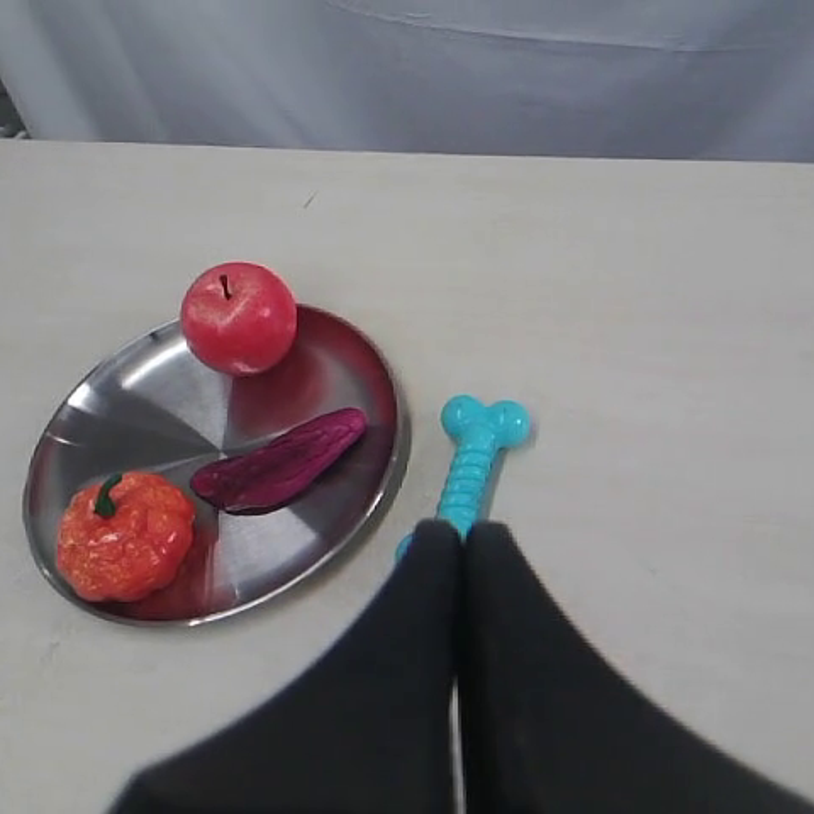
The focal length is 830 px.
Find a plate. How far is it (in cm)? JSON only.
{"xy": [151, 407], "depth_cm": 61.9}
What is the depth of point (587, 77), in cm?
109.6
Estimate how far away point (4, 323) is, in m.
0.713
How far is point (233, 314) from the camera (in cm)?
57.7
